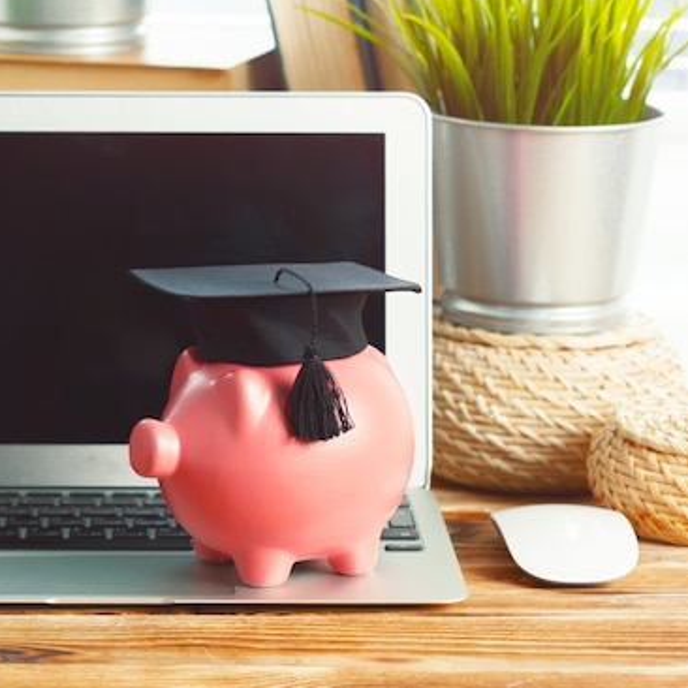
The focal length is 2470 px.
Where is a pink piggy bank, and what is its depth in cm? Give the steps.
Location: (277, 467)
Endpoints: (130, 452), (405, 478)
Size in the image = sqrt((405 - 130)^2 + (478 - 452)^2) = 276 px
Real size ≈ 11.5 cm
Depth = focal length * real size / size in the image = 2470 * 11.5 / 276 = 102.9 cm
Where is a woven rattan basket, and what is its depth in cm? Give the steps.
Location: (538, 401)
Endpoints: (433, 435), (677, 359)
Size in the image = sqrt((677 - 433)^2 + (435 - 359)^2) = 256 px
Real size ≈ 12.2 cm
Depth = focal length * real size / size in the image = 2470 * 12.2 / 256 = 117.7 cm
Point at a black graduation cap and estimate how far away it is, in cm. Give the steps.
Location: (282, 326)
Endpoints: (136, 269), (358, 352)
Size in the image = sqrt((358 - 136)^2 + (352 - 269)^2) = 237 px
Real size ≈ 9.9 cm
Depth = focal length * real size / size in the image = 2470 * 9.9 / 237 = 103.2 cm
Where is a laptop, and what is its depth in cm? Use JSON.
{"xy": [62, 335], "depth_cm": 116.1}
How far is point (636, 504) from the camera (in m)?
1.125
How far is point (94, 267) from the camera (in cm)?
115.9
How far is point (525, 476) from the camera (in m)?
1.182
